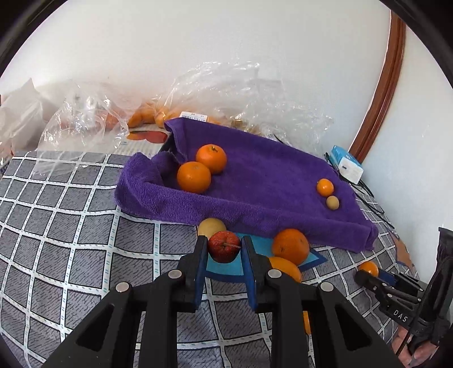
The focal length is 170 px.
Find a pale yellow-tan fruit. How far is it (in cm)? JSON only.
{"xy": [212, 227], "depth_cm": 15.0}
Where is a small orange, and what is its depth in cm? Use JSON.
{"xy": [324, 187], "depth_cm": 27.5}
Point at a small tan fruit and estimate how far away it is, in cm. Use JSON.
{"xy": [332, 203], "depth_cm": 25.5}
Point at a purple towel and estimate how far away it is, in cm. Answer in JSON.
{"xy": [254, 181], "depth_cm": 25.4}
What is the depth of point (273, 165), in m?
0.314
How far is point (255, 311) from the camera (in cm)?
6.5
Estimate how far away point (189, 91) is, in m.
0.326
